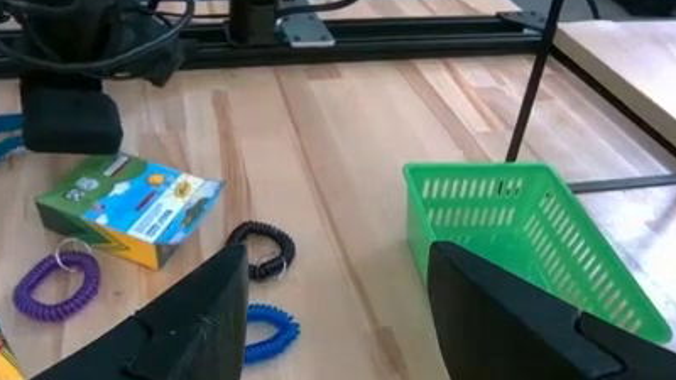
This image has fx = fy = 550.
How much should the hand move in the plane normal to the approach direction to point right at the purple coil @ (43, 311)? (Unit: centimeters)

Left 16.6 cm; down 13.4 cm.

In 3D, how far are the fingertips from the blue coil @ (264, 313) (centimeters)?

24.2 cm.

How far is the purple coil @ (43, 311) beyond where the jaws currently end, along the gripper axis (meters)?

0.186 m.

